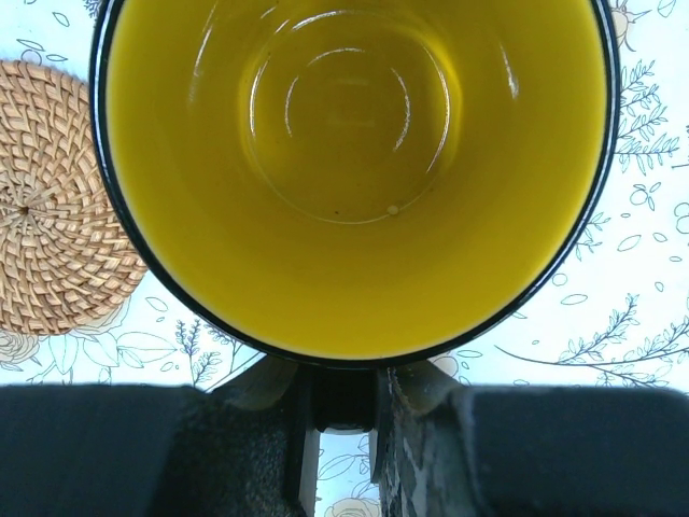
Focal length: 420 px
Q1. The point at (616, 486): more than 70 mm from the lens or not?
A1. nope

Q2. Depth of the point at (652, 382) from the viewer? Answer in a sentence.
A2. The range from the camera to the point at (652, 382) is 186 mm.

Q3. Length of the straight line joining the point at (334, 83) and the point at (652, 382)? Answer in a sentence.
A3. The actual distance between the point at (334, 83) and the point at (652, 382) is close to 186 mm.

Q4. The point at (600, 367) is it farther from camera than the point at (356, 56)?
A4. yep

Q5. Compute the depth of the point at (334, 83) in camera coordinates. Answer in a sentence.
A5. The photo places the point at (334, 83) at a depth of 140 mm.

